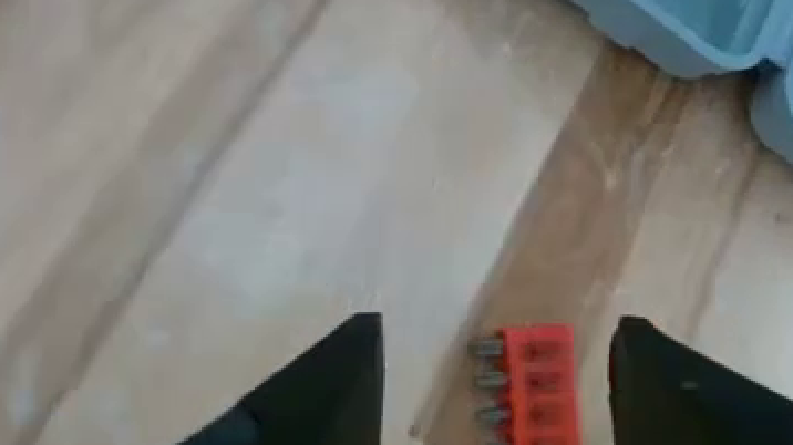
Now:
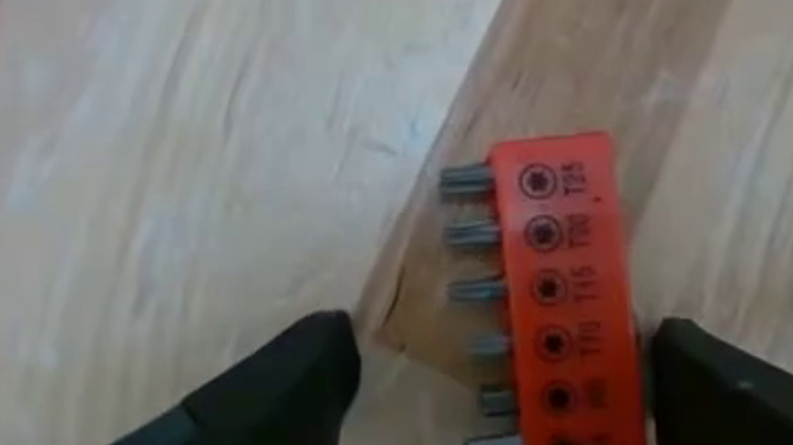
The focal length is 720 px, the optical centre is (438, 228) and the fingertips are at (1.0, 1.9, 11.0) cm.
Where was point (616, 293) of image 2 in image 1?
[573, 421]
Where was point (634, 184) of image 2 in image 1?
[577, 354]
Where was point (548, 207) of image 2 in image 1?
[538, 367]
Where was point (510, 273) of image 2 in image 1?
[516, 404]
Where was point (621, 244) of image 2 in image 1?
[575, 392]
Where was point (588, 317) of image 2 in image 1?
[557, 434]
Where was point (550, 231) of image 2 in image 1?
[539, 381]
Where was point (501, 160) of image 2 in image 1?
[510, 337]
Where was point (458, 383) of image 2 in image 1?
out of view
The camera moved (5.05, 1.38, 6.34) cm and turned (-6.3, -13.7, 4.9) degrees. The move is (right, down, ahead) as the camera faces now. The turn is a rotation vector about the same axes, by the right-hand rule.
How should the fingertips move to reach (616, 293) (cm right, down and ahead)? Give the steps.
Same point in image 1: (573, 421)
Lens distortion: small
Without the rotation = (573, 421) rotated by (6.3, 13.7, -4.9) degrees = (772, 329)
Shift in x = 772 − 616 = 156 px
Pixels from centre = 772 − 438 = 334 px
Depth = (focal length × move right − pixels from centre × move ahead) / shift = (720 × 5.05 − 334 × 6.34) / 156 = (3636 − 2117.56) / 156 = 1518.44 / 156 = 9.7 cm
Right of the camera = (x − centre x) × depth / focal length = (616 − 438) × 9.7 / 720 = 2.4 cm
Down from the camera = (y − centre y) × depth / focal length = (293 − 228) × 9.7 / 720 = 0.9 cm
From the fingertips = (right, down, depth) − fingertips = (2.4, 0.9, 9.7) − (1.0, 1.9, 11.0) = (1.4, -1.0, -1.3) cm
Between the fingers? maybe
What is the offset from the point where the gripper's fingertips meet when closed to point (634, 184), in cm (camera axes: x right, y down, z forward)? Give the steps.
Same point in image 1: (577, 354)
Lens distortion: small
Without the rotation = (577, 354) rotated by (6.3, 13.7, -4.9) degrees = (773, 259)
Shift in x = 773 − 634 = 139 px
Pixels from centre = 773 − 438 = 335 px
Depth = (focal length × move right − pixels from centre × move ahead) / shift = (720 × 5.05 − 335 × 6.34) / 139 = (3636 − 2123.9) / 139 = 1512.1 / 139 = 10.9 cm
Right of the camera = (x − centre x) × depth / focal length = (634 − 438) × 10.9 / 720 = 3.0 cm
Down from the camera = (y − centre y) × depth / focal length = (184 − 228) × 10.9 / 720 = -0.7 cm
From the fingertips = (right, down, depth) − fingertips = (3.0, -0.7, 10.9) − (1.0, 1.9, 11.0) = (2.0, -2.6, -0.1) cm
Between the fingers? no
